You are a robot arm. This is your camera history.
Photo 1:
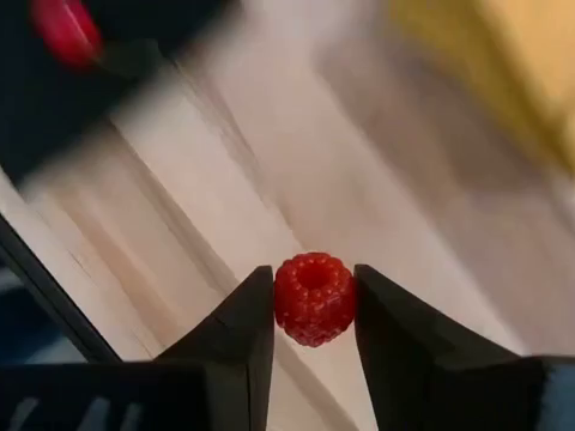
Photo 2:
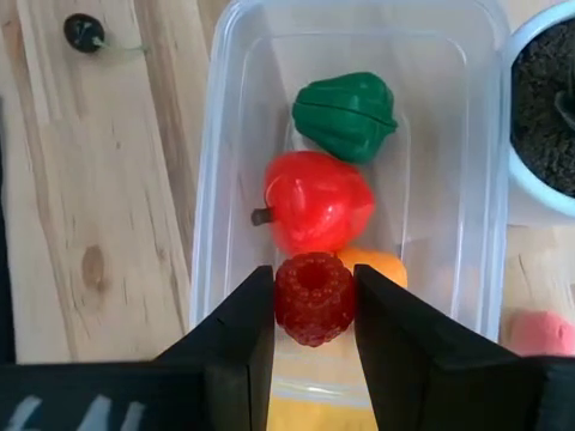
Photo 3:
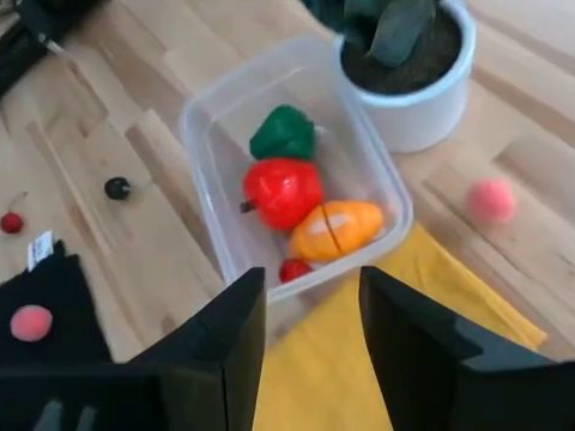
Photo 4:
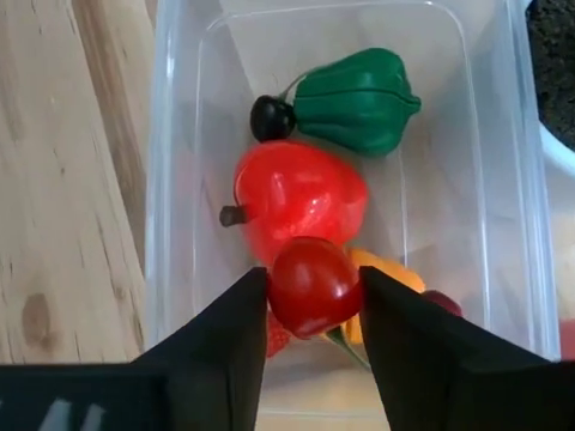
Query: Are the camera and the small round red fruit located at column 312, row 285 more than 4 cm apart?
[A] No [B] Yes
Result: B
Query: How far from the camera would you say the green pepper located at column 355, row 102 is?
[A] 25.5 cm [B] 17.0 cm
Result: B
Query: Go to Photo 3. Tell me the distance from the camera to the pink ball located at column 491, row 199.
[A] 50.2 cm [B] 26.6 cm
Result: B
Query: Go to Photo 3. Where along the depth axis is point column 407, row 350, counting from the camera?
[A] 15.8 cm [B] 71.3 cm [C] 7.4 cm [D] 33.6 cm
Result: C
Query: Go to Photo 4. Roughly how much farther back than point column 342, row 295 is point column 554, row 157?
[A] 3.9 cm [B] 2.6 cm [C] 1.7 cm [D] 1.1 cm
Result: A
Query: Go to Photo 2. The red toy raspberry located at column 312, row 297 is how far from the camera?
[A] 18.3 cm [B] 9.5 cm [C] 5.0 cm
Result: B
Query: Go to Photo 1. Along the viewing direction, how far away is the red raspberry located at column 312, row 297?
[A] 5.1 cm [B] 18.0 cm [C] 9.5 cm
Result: C
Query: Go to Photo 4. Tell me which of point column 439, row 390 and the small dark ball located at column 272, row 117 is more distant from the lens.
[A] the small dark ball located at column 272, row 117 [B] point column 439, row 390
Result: A
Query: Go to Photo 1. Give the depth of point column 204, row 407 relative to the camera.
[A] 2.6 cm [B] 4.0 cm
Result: B
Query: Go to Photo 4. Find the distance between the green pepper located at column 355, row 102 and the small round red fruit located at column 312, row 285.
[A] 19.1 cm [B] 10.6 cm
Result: B
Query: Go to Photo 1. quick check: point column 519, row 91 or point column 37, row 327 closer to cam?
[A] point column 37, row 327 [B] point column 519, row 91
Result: B
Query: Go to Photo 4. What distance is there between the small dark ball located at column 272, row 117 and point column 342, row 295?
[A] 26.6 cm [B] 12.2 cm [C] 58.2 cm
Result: B
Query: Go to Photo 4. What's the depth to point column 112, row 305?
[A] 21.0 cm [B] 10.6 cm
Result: A
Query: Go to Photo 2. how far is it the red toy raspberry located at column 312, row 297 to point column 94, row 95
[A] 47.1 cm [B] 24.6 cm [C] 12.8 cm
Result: B
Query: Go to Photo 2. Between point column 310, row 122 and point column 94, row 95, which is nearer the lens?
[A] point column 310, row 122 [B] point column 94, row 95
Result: A
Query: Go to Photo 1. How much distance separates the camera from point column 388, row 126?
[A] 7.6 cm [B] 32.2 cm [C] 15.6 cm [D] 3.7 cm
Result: C
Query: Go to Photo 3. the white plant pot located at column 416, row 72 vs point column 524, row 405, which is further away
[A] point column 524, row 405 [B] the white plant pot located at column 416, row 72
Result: B
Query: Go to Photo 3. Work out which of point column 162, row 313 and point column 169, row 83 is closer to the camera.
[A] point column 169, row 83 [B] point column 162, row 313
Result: B
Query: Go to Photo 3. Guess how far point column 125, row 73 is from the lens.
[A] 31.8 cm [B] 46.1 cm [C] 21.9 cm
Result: B
